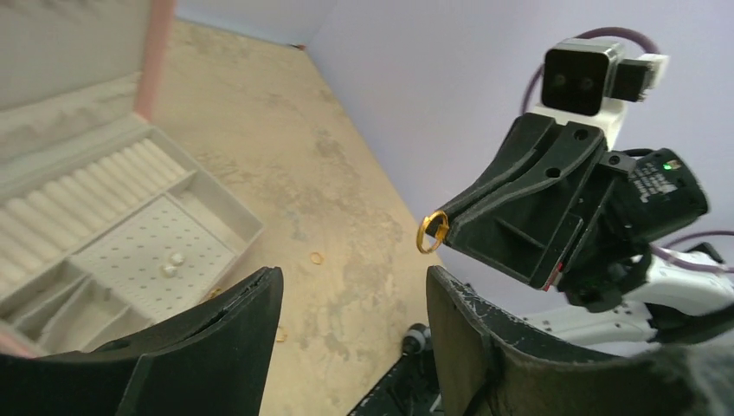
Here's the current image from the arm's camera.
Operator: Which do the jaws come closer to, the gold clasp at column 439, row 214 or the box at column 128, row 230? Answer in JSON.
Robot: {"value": "gold clasp"}
